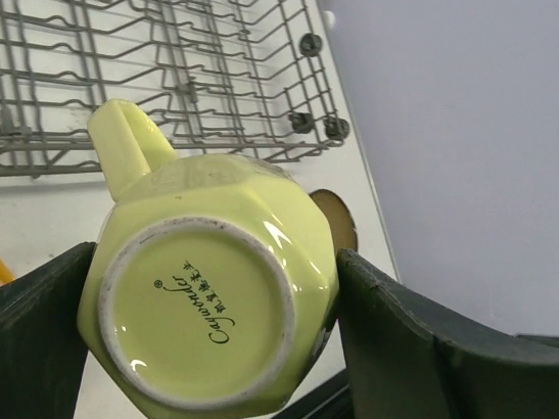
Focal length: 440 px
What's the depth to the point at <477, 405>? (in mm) About 61 millimeters.
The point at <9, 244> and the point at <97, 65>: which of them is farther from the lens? The point at <97, 65>.
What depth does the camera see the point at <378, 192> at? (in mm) About 863 millimeters.
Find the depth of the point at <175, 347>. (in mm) About 103 millimeters.
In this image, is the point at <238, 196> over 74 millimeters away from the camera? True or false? True.
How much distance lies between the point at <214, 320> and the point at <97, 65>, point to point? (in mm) About 405 millimeters.
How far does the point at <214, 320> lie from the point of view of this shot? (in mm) About 103 millimeters.
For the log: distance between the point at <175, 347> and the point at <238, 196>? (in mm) About 39 millimeters.
